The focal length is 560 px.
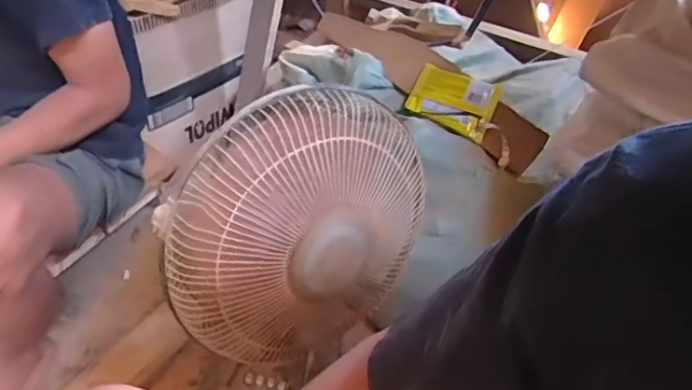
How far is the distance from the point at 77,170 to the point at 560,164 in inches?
26.65

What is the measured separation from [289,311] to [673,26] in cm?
49.8

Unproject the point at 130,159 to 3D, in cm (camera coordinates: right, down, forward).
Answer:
(-37.6, -6.2, 97.1)

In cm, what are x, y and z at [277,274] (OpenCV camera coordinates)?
(-7.3, 8.4, 59.1)

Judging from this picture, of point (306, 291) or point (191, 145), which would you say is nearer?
point (306, 291)

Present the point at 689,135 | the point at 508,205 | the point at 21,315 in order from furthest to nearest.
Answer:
the point at 508,205, the point at 21,315, the point at 689,135

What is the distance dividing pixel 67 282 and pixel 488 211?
0.802 m

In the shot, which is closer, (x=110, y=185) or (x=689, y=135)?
(x=689, y=135)

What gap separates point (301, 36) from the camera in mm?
1958

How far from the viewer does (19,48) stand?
780mm

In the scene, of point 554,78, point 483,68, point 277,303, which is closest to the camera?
point 277,303

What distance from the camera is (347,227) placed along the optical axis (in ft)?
2.005

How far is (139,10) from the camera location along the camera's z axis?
1066 mm

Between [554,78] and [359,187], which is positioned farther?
[554,78]

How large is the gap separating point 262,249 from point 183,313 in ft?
0.370

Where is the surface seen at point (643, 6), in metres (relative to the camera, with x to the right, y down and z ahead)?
(0.383, -0.244, 0.720)

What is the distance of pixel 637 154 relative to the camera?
0.765 feet

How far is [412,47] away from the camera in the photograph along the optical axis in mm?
1005

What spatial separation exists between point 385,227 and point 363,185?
0.228 ft

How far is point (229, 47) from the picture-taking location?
1.260m

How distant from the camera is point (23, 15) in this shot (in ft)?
2.426

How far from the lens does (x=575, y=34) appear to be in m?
1.779

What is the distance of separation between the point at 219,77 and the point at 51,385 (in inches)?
27.76
